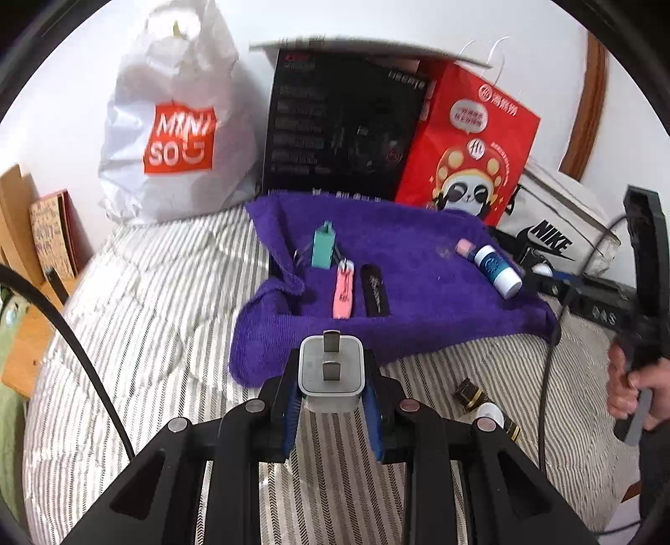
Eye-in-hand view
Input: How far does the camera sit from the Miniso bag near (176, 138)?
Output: Roughly 20.2cm
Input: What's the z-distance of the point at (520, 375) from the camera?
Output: Roughly 21.3cm
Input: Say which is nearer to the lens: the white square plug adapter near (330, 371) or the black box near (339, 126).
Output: The white square plug adapter
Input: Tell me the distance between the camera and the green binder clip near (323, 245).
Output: Roughly 25.0cm
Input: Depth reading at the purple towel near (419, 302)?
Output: Roughly 25.7cm
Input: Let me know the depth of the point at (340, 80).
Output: Roughly 24.7cm
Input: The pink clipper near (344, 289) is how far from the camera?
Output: Roughly 23.3cm
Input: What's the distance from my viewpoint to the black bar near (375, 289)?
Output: Roughly 24.2cm
